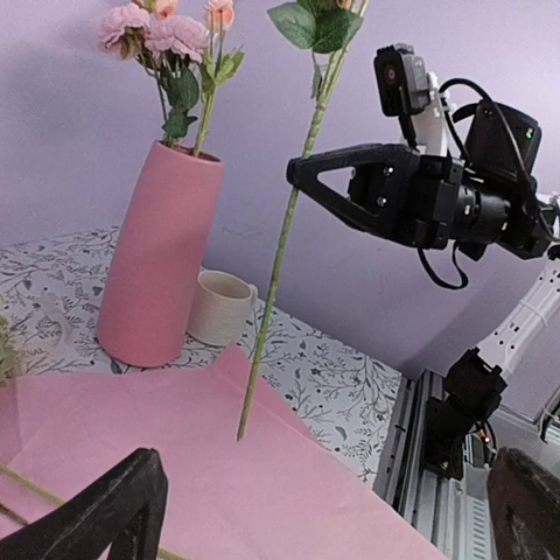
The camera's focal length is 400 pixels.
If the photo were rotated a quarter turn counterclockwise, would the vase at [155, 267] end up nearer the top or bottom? bottom
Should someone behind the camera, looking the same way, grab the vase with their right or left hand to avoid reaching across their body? left
